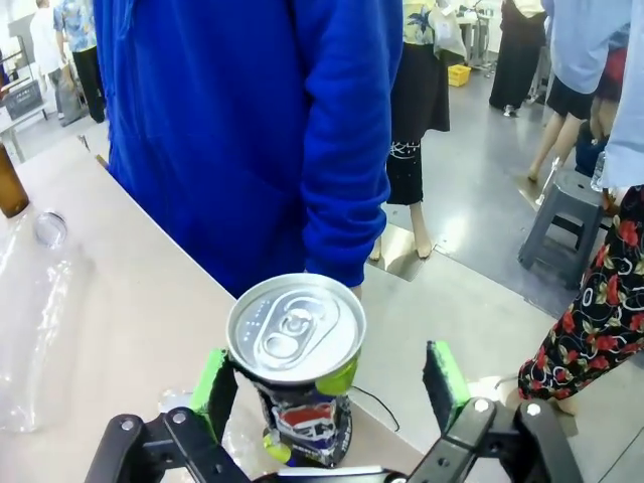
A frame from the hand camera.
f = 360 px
nearest to cam (the spot at pixel (271,314)|the spot at pixel (524,140)):
spot at pixel (271,314)
the can at (298,342) distance from viewpoint (inches):
5
the spot at pixel (121,307) range from camera (inches):
11
